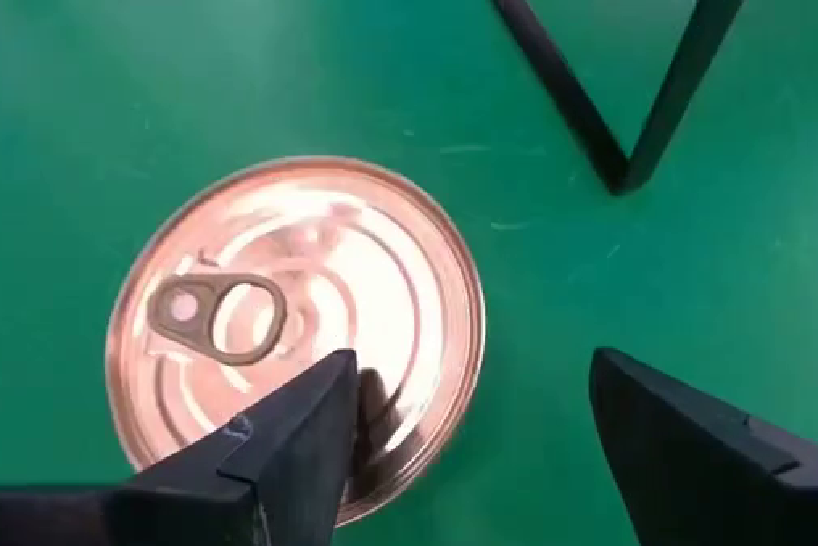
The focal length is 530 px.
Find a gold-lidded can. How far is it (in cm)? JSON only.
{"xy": [295, 329], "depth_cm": 12.4}
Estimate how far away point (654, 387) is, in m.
0.085
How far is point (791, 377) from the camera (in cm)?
14.6
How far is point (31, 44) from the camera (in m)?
0.225
